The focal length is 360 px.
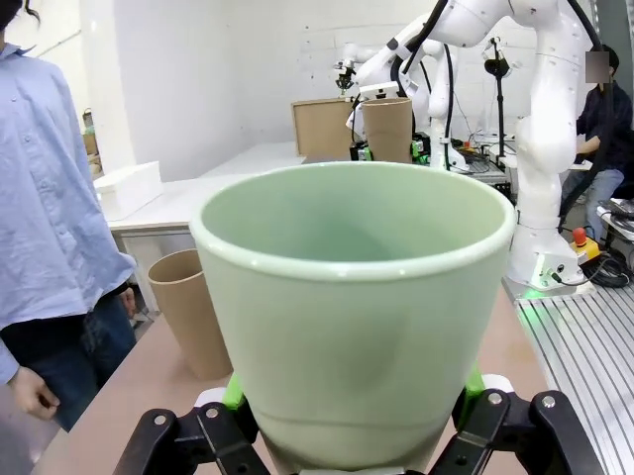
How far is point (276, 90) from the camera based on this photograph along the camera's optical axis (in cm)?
320.6

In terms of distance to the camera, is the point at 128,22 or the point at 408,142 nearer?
the point at 408,142

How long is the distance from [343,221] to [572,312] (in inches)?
31.43

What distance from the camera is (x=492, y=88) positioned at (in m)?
2.620

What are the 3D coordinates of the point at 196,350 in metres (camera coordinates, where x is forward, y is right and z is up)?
(0.423, -0.153, -0.136)

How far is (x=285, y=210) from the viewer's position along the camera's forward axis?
11.7 cm

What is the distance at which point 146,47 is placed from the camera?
5.670 ft

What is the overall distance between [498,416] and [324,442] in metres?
0.048

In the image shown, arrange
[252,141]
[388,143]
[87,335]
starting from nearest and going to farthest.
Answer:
[388,143], [87,335], [252,141]

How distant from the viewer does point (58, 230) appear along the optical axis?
0.529 metres

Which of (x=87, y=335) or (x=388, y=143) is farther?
(x=87, y=335)

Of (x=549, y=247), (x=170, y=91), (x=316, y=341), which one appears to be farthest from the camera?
(x=170, y=91)

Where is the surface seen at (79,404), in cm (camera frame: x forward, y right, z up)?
(59.4, -51.0, -34.5)

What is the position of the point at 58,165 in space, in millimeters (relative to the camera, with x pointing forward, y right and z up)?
(528, -476, 143)

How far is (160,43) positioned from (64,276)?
197.6cm

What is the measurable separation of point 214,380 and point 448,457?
1.421ft

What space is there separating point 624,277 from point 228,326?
1.054 meters

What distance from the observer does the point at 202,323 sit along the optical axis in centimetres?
40.7

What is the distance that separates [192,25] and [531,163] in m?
2.541

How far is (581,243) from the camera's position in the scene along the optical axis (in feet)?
2.574

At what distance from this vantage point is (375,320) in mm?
60

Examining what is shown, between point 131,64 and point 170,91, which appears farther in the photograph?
point 170,91

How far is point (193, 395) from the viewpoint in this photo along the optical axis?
41.9cm
